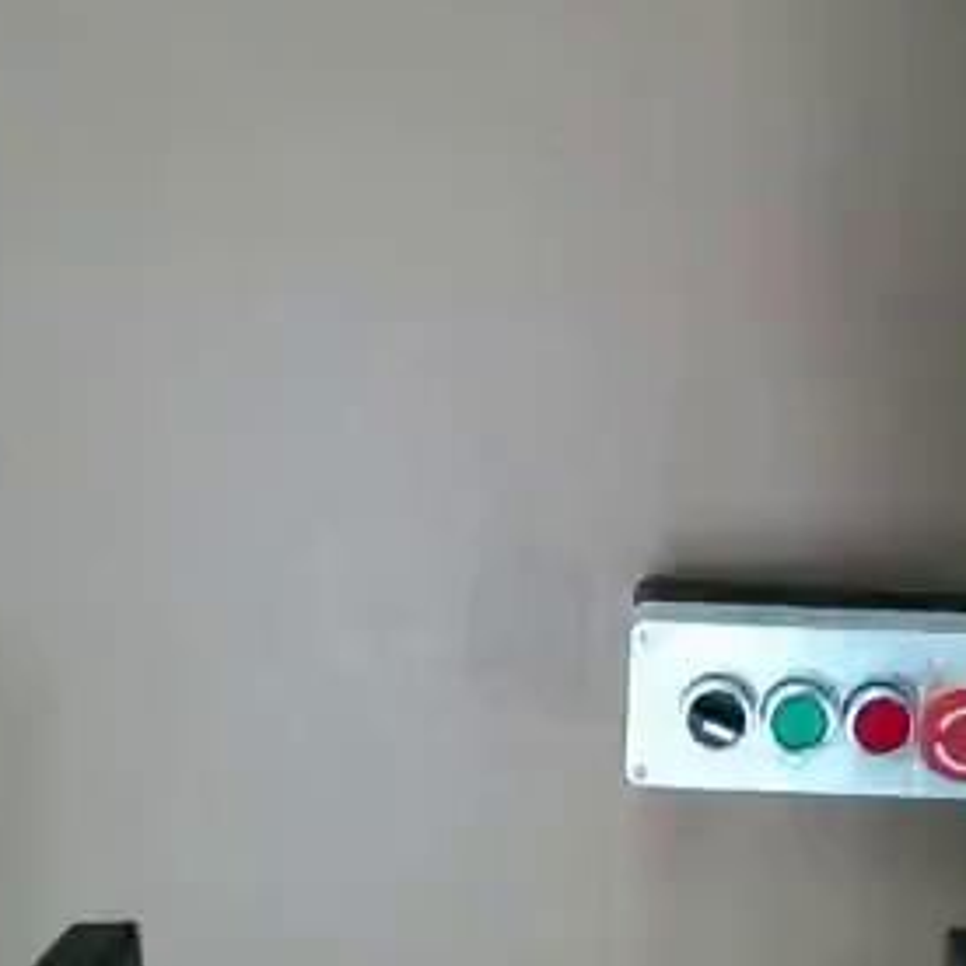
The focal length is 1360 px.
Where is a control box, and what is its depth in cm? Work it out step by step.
Pixel: (838, 705)
Endpoints: (830, 793), (839, 601)
Size in pixels = sqrt((839 - 830)^2 + (793 - 601)^2) = 192 px
Actual size: about 7.9 cm
Depth = focal length * actual size / size in pixels = 1360 * 7.9 / 192 = 56.0 cm
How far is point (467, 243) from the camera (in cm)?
58.7
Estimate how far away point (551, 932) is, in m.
0.648
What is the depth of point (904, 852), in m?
0.637
